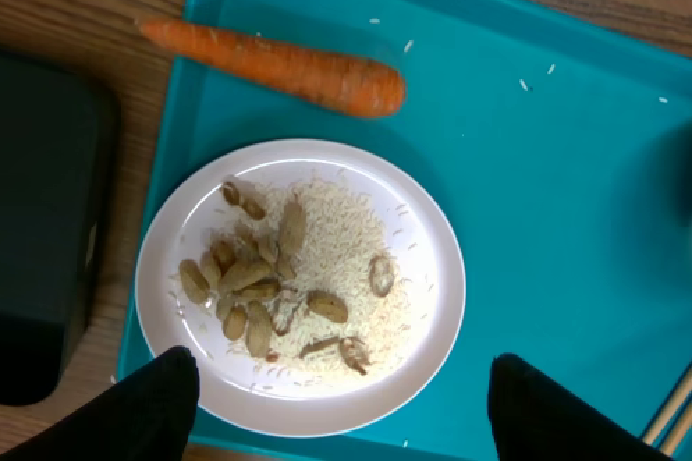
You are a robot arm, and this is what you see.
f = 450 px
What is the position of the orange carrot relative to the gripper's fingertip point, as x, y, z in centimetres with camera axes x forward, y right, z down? (12.3, 0.3, -9.5)
